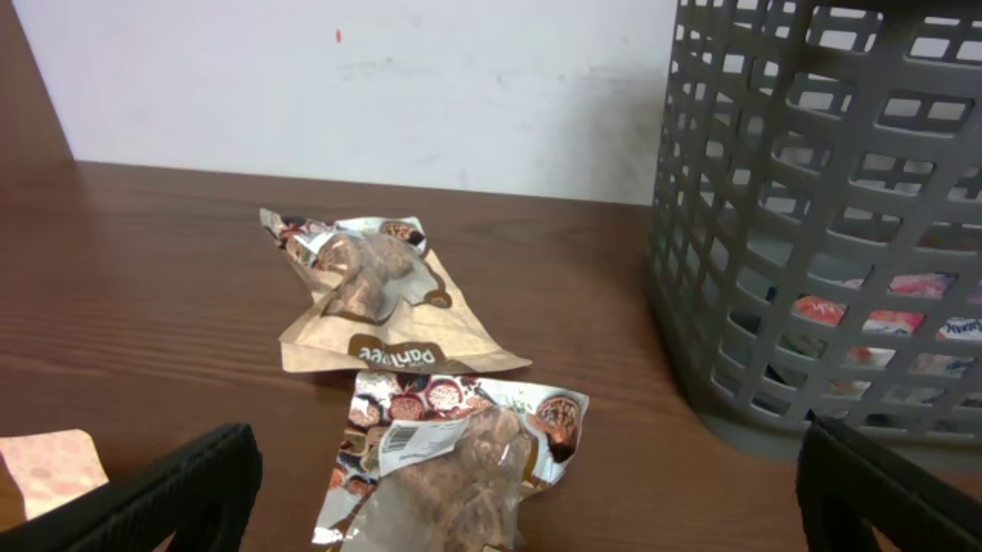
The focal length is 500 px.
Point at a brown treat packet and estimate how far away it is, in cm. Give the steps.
Location: (458, 443)
Opposite edges: (337, 460), (563, 472)
Apparent size = √((563 - 337)² + (472 - 460)²) = 226 px
Actual size ≈ 12.0 cm
Distance from the camera = focal length · actual size / apparent size = 500 · 12.0 / 226 = 26.5 cm
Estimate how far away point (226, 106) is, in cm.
58.4
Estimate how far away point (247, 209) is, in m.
0.544
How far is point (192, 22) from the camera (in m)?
0.538
